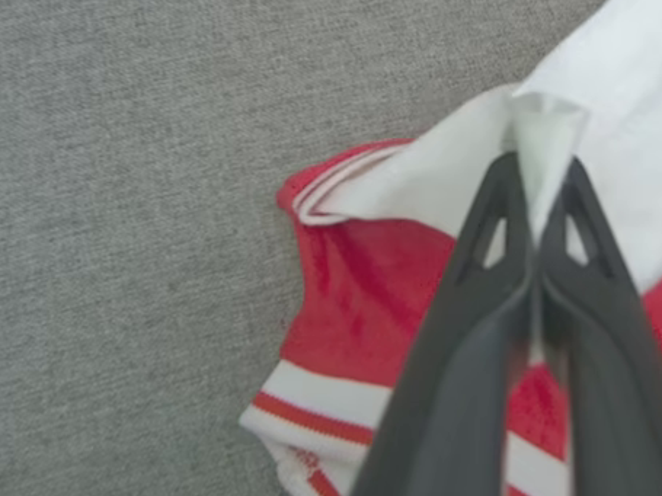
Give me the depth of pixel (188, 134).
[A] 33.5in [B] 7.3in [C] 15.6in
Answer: B
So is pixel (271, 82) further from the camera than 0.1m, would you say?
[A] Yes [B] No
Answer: A
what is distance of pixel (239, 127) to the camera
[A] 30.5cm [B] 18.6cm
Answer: B
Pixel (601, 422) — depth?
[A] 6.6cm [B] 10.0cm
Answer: A
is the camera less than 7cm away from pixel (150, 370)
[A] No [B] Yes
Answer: A
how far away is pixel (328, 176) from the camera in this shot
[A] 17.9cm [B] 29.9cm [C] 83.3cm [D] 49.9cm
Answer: A
